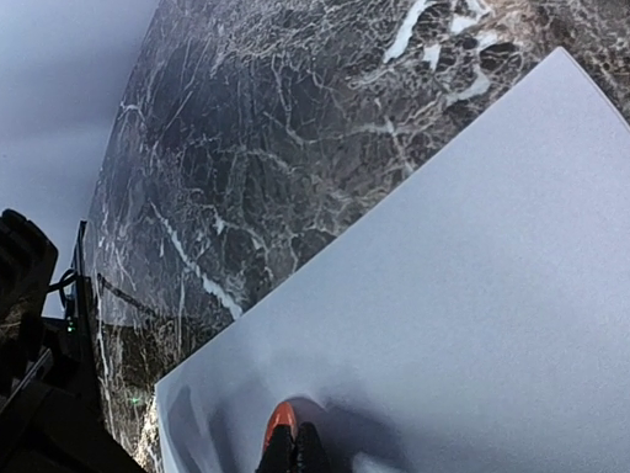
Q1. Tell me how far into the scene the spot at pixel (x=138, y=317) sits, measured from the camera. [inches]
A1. ~9.5 inches.

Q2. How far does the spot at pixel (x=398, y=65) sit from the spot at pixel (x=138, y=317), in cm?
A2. ~21.3 centimetres.

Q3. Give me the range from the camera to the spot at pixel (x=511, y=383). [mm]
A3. ~67 millimetres.

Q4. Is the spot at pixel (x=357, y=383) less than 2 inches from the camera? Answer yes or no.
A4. No.

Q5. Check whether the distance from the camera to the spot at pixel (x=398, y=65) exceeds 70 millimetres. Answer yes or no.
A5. Yes.

